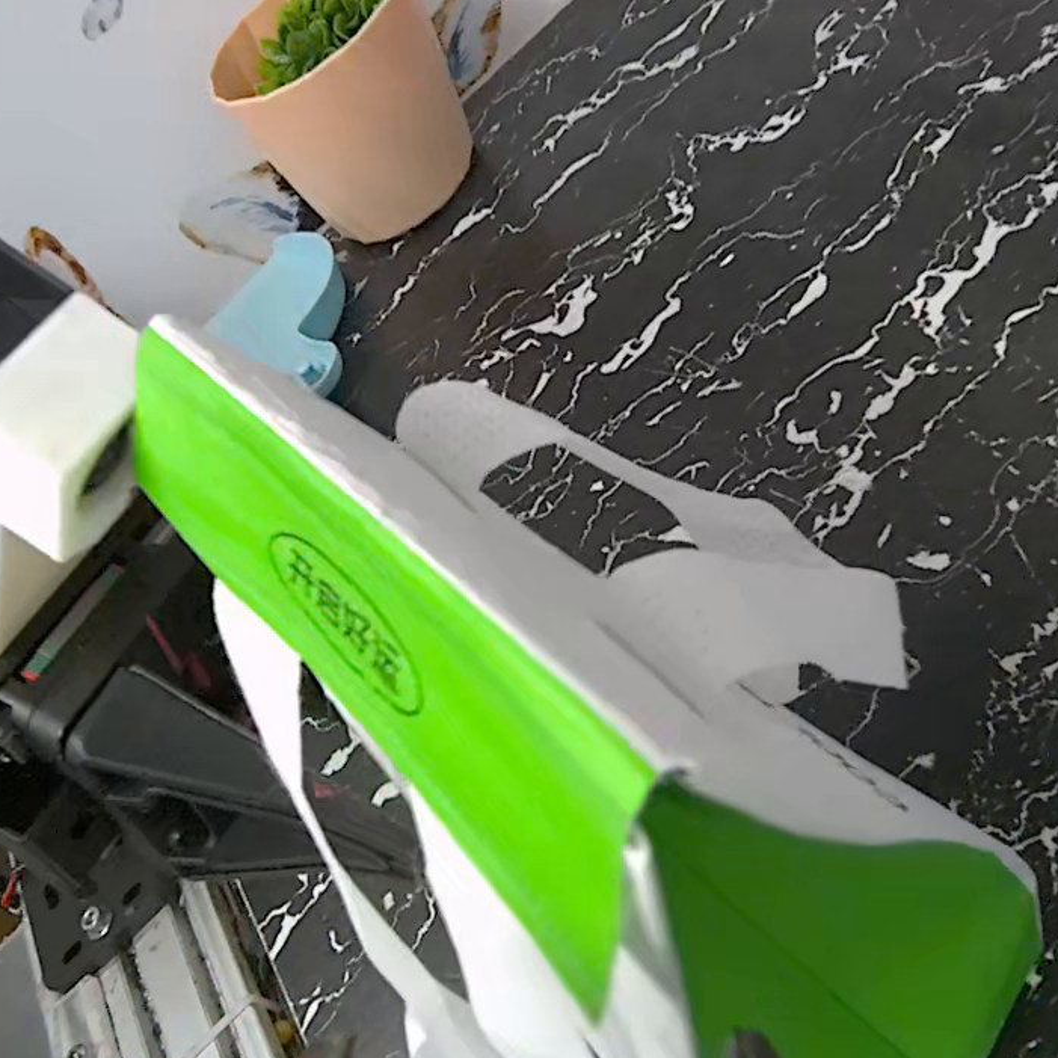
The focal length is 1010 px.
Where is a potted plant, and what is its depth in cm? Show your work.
Position in the image: (334, 70)
Edge pixels: (274, 166), (434, 33)
Size in the image = √((434 - 274)² + (166 - 33)²) = 208 px
True size ≈ 11.8 cm
Distance from the camera = focal length · true size / size in the image = 1010 · 11.8 / 208 = 57.3 cm
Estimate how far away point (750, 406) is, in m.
0.455
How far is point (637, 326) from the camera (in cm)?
51.4
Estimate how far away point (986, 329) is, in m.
0.421
